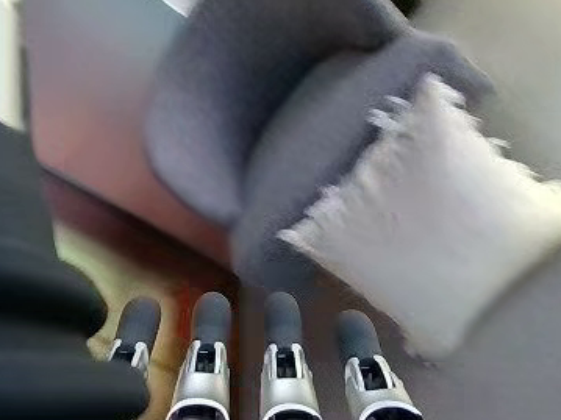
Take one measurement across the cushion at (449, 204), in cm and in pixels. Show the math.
Physical size ≈ 36.0 cm
Endpoints: (369, 299), (498, 148)
Size in pixels = sqrt((498 - 369)^2 + (299 - 148)^2) = 199 px
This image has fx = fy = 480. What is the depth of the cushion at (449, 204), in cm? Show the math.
Distance from the camera = focal length * physical size / size in pixels = 480 * 36.0 / 199 = 86.8 cm
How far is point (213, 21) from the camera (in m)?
1.463
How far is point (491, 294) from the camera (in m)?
0.898
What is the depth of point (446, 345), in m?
0.958
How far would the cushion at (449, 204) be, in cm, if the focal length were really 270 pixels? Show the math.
Distance from the camera = focal length * physical size / size in pixels = 270 * 36.0 / 199 = 48.8 cm
